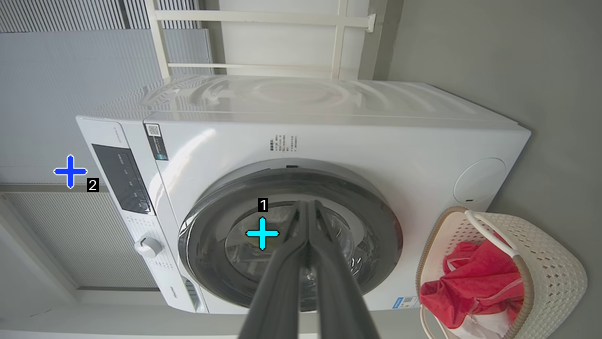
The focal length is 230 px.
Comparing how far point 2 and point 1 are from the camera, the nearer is point 1.
